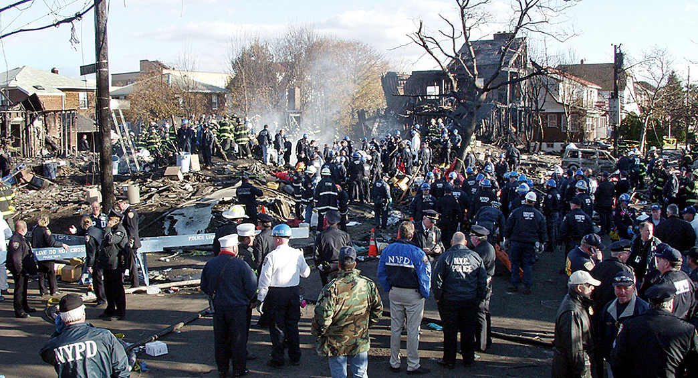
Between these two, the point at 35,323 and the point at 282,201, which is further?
the point at 282,201

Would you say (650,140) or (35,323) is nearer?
(35,323)

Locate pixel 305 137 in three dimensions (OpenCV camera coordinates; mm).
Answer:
(-1897, -2230, 22719)

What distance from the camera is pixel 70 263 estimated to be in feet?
34.7

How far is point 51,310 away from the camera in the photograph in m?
5.18

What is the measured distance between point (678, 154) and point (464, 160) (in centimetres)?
2706

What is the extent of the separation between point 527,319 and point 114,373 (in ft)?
20.6

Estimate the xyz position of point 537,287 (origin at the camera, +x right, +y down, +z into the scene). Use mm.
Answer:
(3654, 1901, 10148)

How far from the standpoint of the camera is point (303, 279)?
10961 mm

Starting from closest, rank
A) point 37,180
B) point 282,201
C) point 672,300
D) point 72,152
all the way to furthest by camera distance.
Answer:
point 672,300 → point 282,201 → point 37,180 → point 72,152

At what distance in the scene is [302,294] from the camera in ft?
32.0

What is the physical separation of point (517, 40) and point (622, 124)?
12521 millimetres

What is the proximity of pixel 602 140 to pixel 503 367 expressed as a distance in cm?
4676

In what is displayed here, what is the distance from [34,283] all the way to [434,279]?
9.22 meters

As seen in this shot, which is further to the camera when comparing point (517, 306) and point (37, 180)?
point (37, 180)

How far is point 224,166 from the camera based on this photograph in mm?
21688

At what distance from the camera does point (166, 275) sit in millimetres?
11422

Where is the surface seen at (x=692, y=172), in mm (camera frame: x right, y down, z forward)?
(11025, -536, 16812)

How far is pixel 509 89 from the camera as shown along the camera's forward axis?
42.0m

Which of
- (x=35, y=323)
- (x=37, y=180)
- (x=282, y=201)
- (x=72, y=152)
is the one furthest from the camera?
(x=72, y=152)

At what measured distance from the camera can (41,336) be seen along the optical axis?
25.6ft

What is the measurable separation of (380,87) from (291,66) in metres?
11.5

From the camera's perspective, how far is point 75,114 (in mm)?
36312
